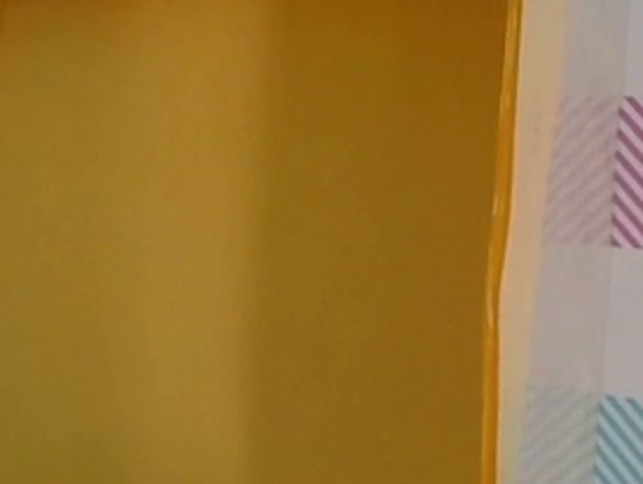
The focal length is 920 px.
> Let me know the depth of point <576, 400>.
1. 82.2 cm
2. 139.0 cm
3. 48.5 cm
3. 48.5 cm
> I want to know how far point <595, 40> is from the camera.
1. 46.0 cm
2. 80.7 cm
1. 46.0 cm
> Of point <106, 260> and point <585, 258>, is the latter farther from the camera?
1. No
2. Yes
2. Yes
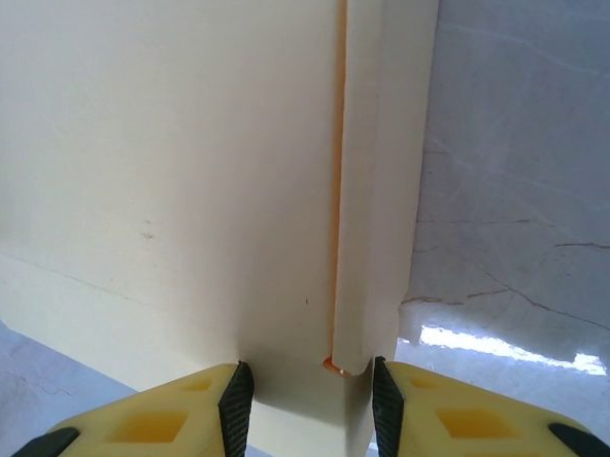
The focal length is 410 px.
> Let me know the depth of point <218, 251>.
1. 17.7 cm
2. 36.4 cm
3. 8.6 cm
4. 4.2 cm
3. 8.6 cm
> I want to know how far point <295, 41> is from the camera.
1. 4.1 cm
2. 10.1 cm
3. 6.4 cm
3. 6.4 cm
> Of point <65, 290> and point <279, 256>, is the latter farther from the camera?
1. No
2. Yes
1. No
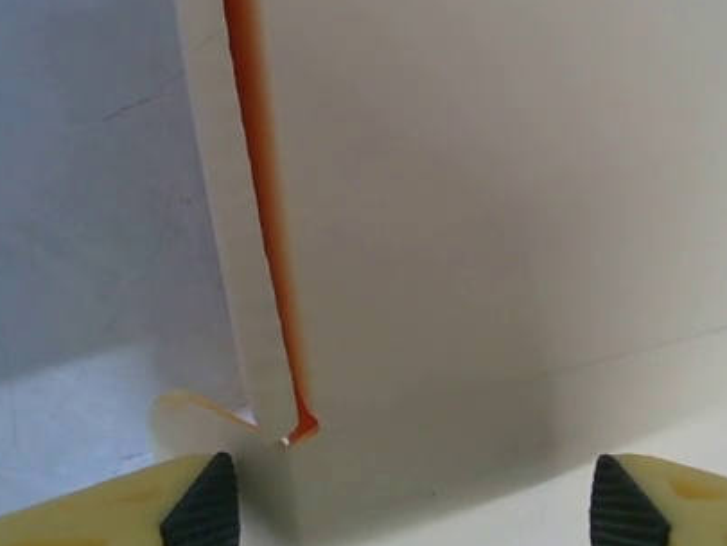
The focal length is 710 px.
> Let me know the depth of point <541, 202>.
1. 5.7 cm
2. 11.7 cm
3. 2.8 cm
2. 11.7 cm
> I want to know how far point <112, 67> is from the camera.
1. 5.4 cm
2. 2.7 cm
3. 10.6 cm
3. 10.6 cm
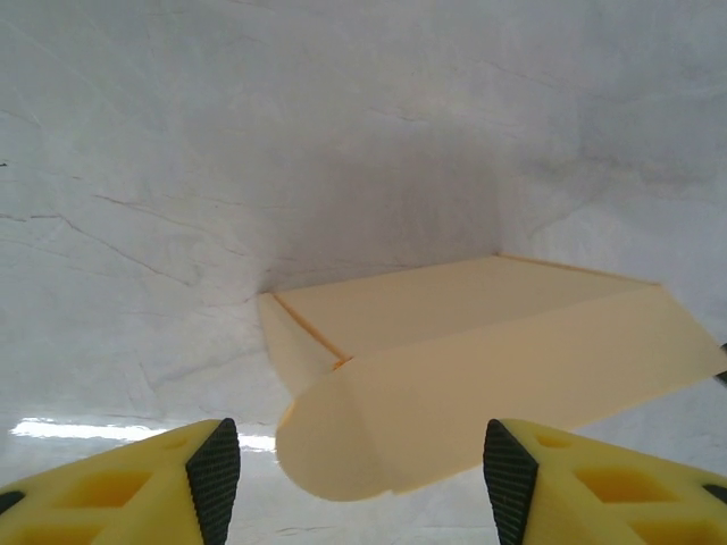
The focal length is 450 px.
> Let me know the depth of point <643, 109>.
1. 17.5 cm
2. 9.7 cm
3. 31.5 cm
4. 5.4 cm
3. 31.5 cm
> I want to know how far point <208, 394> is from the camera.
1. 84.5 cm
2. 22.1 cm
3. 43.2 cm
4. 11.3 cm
2. 22.1 cm
